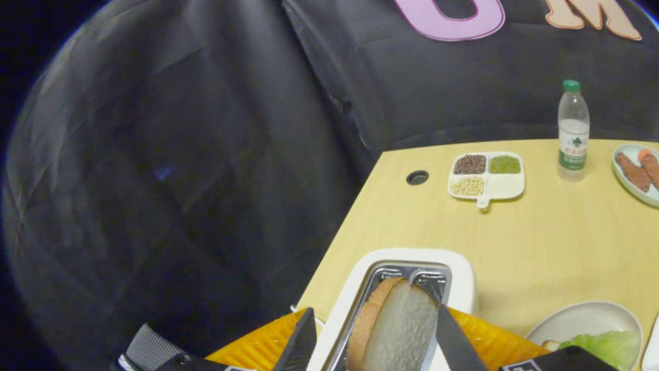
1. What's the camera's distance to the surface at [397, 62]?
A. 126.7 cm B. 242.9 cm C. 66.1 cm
C
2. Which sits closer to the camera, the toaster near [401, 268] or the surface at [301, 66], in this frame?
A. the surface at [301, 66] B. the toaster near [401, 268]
B
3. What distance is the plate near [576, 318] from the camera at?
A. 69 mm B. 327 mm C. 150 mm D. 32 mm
C
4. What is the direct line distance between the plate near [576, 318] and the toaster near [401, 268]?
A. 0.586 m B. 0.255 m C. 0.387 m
B
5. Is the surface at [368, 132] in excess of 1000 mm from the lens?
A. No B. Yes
A
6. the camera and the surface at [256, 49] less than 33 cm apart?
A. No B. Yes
A
